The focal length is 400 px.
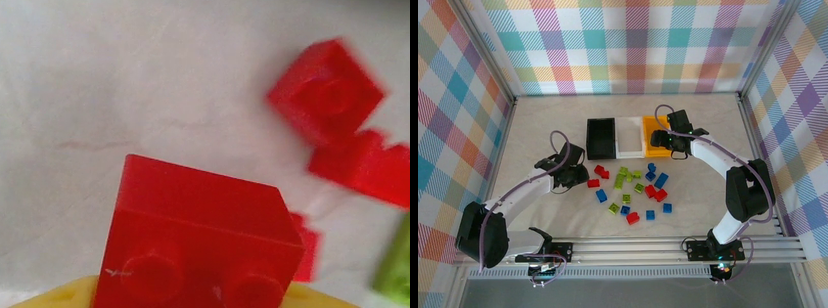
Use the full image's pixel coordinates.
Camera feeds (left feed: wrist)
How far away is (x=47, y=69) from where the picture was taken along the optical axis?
143 mm

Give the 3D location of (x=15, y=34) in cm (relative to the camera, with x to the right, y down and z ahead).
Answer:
(-6.8, -4.3, 13.8)

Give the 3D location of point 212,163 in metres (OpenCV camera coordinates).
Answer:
(0.003, 0.004, 0.168)

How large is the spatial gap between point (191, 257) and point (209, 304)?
1.0 cm

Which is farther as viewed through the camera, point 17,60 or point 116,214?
point 17,60

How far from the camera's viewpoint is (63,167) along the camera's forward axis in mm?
149

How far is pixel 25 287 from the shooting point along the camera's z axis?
0.150 meters

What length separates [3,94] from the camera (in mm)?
139

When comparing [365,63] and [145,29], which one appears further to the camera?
[365,63]

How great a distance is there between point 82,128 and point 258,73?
75 millimetres

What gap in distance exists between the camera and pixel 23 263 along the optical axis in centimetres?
14.9

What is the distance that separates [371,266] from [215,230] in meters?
0.162

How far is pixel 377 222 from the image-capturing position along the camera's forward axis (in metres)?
0.198

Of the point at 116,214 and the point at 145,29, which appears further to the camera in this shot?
the point at 145,29

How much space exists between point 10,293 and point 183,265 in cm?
11.3

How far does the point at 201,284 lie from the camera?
6.9 centimetres

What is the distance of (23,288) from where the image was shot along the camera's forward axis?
0.492ft

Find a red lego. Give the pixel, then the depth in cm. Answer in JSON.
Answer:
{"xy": [194, 275], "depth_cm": 6.8}
